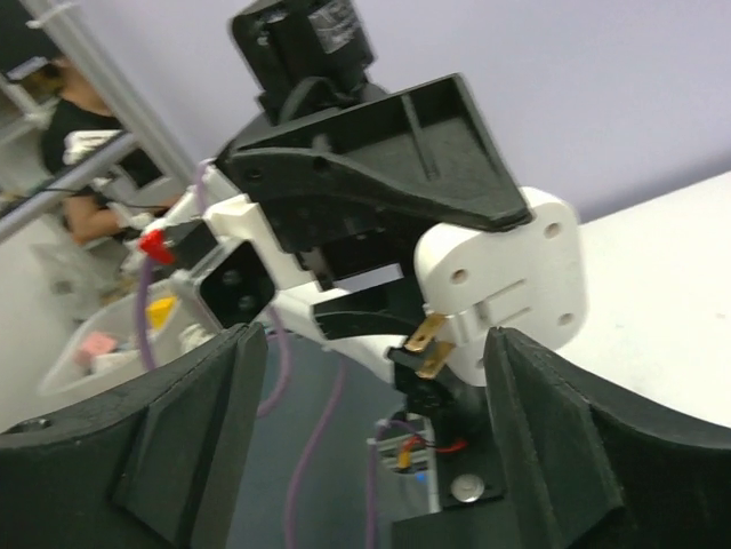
If you measured straight from the surface at [609, 167] to the surface at [279, 312] with a ruler, what would you get?
=> 48.5 cm.
How far does the camera sit from the surface at [609, 167]?
=> 66.7 cm.
Is the surface at [626, 68] nearer than 30 cm to the camera or not?
=> No.
The surface at [416, 214] — depth?
=> 17.0 cm.
I'm checking: the surface at [332, 30] further than 10 cm from the camera?
=> Yes.
